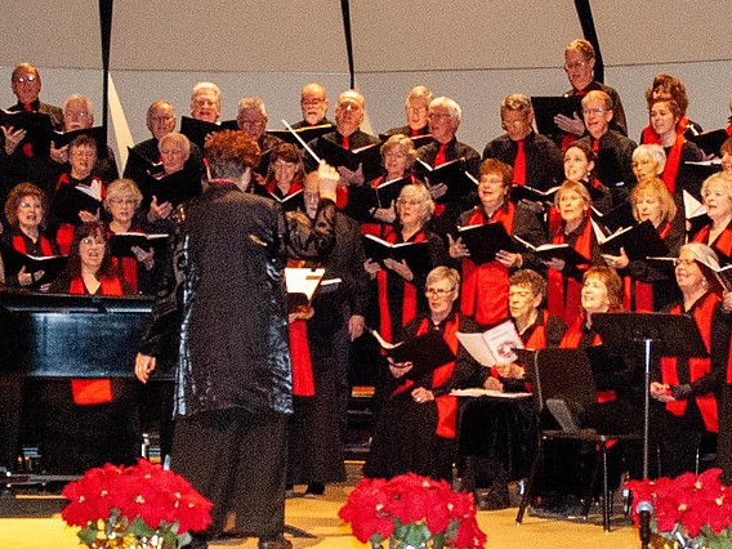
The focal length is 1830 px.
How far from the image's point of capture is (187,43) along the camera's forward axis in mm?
13080

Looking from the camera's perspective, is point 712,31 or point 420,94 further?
point 712,31

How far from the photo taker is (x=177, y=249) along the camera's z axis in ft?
22.6

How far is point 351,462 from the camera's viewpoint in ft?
35.9

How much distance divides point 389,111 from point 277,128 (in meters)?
0.81

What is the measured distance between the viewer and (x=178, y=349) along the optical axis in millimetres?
6931

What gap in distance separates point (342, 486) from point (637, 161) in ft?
7.53

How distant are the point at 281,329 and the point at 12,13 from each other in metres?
6.63

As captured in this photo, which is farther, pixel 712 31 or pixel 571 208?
pixel 712 31

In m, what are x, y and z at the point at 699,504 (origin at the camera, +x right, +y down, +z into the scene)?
(0.93, 0.64, 5.10)

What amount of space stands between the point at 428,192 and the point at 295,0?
426 centimetres

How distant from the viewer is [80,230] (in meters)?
9.09

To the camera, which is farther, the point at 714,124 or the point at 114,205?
the point at 714,124

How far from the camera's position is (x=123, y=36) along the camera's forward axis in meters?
13.0

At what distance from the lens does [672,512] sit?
513cm

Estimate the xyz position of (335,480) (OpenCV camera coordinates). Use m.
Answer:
(-0.14, 0.98, 8.71)

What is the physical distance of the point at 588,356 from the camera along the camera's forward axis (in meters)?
8.11

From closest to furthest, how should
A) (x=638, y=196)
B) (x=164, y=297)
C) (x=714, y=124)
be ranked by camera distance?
(x=164, y=297) < (x=638, y=196) < (x=714, y=124)

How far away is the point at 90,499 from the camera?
5396 mm

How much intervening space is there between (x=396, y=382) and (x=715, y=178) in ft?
6.62

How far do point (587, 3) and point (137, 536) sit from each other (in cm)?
823

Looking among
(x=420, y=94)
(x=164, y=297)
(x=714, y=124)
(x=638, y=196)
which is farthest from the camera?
(x=714, y=124)

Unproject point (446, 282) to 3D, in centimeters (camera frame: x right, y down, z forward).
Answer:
(39, 4, 897)
